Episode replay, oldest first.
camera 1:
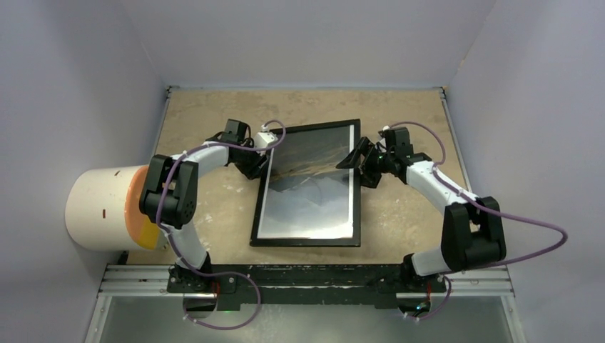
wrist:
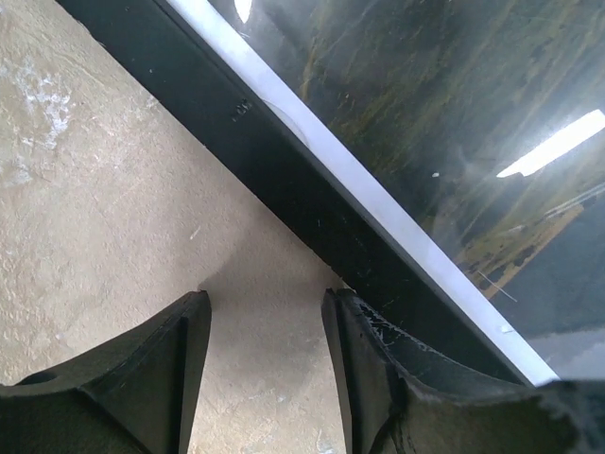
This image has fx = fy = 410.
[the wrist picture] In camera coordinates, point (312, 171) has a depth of 12.7 centimetres.
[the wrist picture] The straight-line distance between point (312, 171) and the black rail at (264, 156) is 1.6 centimetres.
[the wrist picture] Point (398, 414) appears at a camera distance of 6.7 centimetres.
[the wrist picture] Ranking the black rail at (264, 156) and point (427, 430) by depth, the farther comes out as the black rail at (264, 156).
